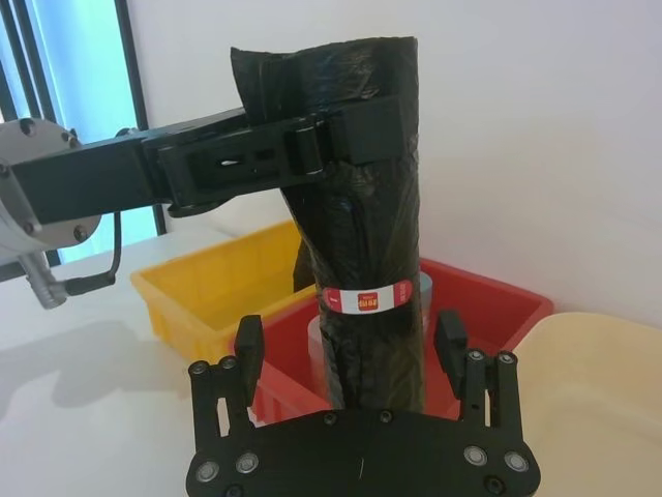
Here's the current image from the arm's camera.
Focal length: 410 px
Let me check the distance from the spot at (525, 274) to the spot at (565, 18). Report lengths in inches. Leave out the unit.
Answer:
8.5
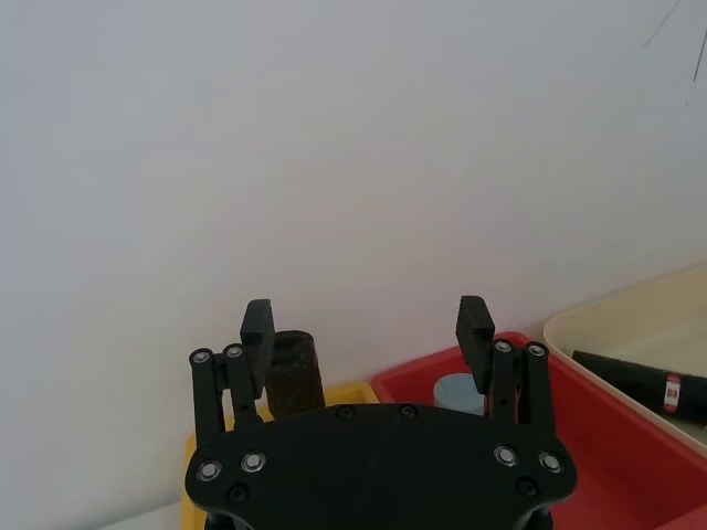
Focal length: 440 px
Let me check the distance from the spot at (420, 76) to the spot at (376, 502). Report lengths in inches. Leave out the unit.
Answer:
13.2
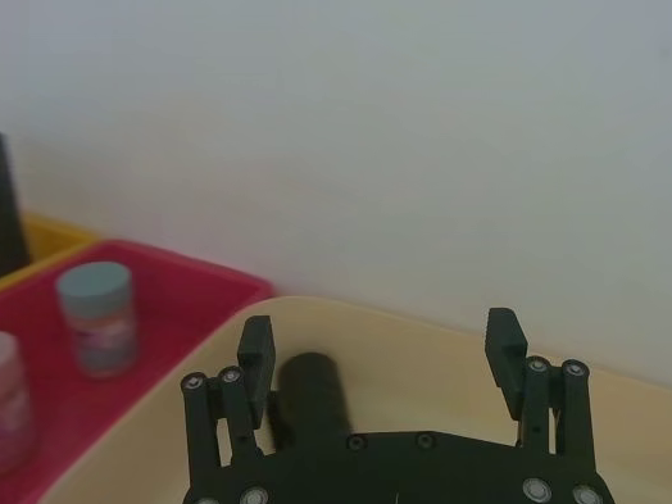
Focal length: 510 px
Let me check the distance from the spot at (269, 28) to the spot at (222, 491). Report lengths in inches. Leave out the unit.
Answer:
12.0
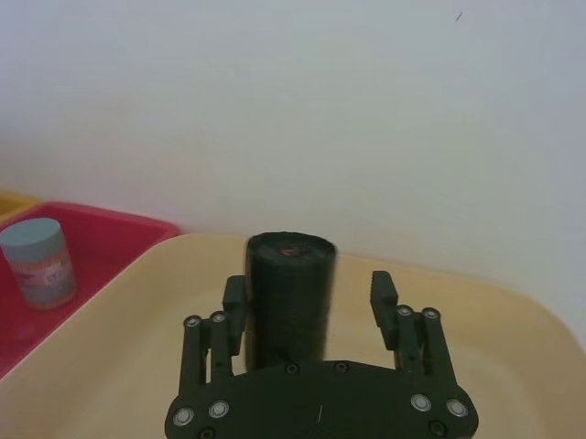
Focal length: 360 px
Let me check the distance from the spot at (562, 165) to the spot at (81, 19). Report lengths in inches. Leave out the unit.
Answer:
16.3
